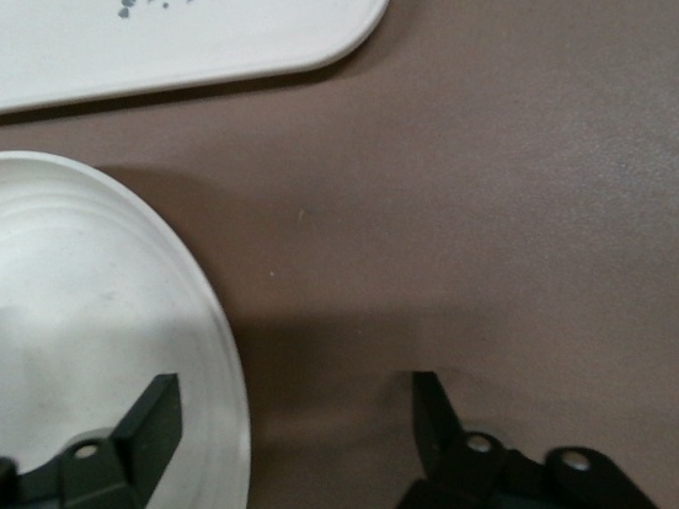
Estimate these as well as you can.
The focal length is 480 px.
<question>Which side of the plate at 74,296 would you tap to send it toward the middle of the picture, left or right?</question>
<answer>left</answer>
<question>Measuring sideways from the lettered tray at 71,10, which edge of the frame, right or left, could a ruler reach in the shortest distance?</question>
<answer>left</answer>
